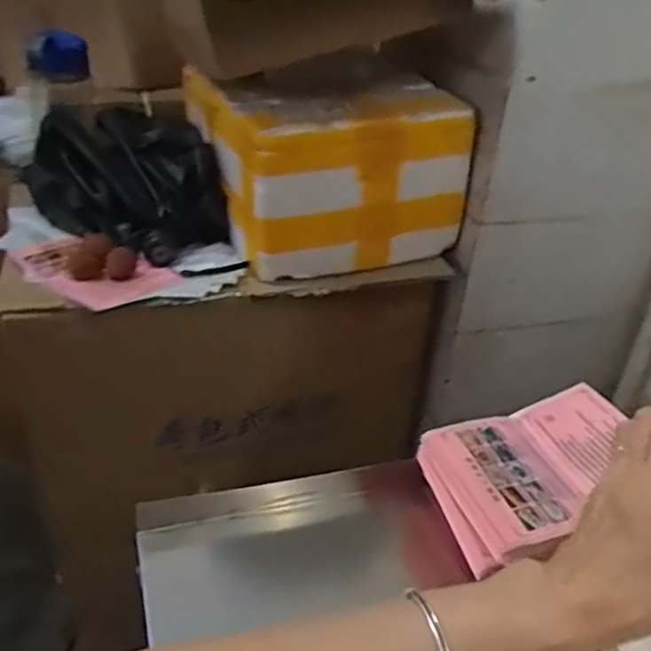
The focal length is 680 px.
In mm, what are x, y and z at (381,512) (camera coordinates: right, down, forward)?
(51, 170, 618)

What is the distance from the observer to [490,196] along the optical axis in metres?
0.764

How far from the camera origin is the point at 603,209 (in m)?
0.792

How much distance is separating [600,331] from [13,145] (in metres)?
0.863

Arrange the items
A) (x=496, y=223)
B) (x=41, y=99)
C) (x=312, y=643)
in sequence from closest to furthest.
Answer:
(x=312, y=643)
(x=496, y=223)
(x=41, y=99)

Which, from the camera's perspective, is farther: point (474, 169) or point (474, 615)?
point (474, 169)

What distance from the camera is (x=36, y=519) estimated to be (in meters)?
1.010

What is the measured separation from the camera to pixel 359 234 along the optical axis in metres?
0.755

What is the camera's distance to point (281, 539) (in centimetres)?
60.4

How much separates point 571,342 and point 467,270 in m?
0.196

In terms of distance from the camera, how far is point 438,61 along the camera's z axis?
0.737 metres

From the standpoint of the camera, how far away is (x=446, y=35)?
27.53 inches

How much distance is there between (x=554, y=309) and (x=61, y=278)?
58.9cm

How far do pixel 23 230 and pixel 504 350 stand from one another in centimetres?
60.9

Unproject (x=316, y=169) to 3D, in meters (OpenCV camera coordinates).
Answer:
(-0.010, -0.160, 0.701)

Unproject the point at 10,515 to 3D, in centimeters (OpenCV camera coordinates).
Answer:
(-46.6, 28.1, 100.6)

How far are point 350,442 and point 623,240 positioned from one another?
1.420ft

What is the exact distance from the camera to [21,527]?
1.009 metres

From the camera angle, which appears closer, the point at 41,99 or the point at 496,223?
the point at 496,223

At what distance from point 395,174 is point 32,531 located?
74.3 cm

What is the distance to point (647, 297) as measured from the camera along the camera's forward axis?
34.89 inches

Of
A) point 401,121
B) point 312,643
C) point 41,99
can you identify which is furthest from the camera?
point 41,99

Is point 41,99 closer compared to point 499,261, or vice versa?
point 499,261
